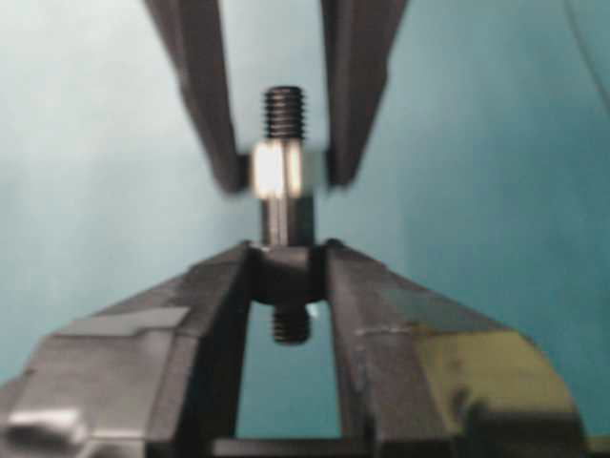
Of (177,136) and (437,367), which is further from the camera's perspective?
(177,136)

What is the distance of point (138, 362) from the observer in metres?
0.07

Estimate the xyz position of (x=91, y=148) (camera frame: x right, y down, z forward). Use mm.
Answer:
(-92, -39, 272)

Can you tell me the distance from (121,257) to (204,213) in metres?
0.04

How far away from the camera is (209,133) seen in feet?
0.42

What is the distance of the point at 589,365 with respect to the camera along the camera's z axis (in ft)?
0.72

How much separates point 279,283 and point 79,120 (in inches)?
6.84

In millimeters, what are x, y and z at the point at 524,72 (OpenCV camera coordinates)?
(97, -71, 268)

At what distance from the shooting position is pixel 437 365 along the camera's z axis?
73 mm

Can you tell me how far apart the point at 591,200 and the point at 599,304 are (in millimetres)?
42

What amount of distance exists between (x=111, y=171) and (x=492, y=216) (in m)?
0.16

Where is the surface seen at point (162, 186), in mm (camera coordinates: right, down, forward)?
(-58, -22, 261)

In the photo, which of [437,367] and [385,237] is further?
[385,237]

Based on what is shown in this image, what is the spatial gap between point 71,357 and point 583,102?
0.25 m

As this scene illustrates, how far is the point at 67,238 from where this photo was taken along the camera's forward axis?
25.5 centimetres

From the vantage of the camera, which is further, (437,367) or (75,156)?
(75,156)

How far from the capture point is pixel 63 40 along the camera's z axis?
296 mm

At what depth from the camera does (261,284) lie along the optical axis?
0.15 metres

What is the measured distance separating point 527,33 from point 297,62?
0.10m

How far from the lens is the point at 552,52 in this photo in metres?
0.27

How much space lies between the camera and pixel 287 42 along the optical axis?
286mm
